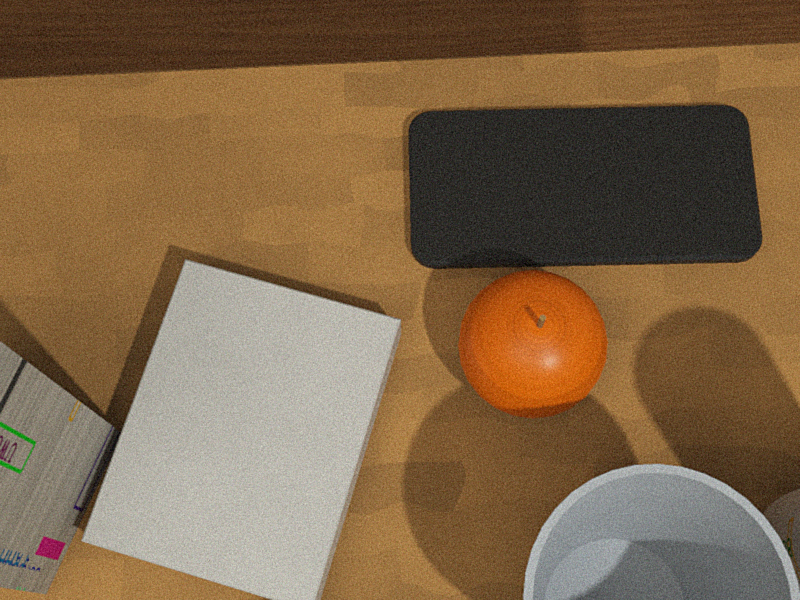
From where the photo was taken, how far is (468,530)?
0.469 meters

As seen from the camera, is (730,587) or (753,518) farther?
(730,587)

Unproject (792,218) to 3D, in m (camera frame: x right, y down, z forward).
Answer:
(0.177, -0.037, 0.508)

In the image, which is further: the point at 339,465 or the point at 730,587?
the point at 339,465

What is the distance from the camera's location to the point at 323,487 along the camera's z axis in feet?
1.477

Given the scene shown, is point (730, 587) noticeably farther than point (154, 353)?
No

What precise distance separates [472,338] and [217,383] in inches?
4.19

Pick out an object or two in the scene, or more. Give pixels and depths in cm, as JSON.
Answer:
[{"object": "phone", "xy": [582, 187], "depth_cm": 50.5}]

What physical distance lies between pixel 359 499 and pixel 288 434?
1.72 inches

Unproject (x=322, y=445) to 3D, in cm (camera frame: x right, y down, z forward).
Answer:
(-3.1, 5.9, 45.5)

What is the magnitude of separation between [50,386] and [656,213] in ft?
0.880

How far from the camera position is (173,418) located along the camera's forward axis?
0.459 m

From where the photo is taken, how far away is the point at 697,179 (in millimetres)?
506

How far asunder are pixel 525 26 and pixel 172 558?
113.1 cm

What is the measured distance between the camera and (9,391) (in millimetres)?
357

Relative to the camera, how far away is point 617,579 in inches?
18.04

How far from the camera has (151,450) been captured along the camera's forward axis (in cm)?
45.5

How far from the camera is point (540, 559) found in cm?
38.2
